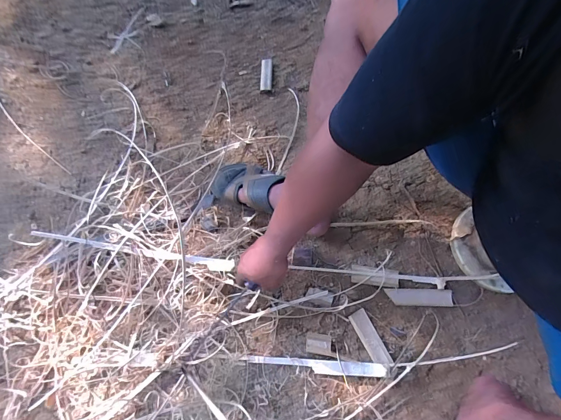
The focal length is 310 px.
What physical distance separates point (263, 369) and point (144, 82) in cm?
76.8

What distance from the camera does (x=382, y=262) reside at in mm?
683

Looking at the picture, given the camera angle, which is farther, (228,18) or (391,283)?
(228,18)

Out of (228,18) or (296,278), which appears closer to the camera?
(296,278)

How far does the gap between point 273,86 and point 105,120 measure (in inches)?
17.41

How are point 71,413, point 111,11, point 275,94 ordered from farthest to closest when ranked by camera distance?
point 111,11 > point 275,94 > point 71,413

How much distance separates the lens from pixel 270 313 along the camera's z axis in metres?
0.649

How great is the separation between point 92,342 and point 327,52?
2.233 feet

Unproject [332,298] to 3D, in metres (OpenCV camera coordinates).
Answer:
(0.110, 0.186, 0.653)

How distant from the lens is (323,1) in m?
1.058

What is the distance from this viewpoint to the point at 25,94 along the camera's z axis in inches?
32.35

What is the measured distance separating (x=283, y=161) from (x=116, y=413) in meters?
0.609

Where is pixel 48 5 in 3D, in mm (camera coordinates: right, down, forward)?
(-704, -619, 946)

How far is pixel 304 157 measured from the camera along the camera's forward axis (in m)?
0.400

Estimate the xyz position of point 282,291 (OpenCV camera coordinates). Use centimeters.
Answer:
(0.5, 17.5, 66.9)

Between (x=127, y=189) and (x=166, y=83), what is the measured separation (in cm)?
32.8

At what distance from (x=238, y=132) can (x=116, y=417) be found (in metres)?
0.640

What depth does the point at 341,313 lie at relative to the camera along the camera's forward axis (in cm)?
64.8

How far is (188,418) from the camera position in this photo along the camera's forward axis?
57.6cm

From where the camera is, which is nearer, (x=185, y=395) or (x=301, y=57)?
(x=185, y=395)

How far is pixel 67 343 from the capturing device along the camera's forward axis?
2.003ft

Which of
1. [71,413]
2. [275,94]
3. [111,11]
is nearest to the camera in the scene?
[71,413]

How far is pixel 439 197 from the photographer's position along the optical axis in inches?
28.72
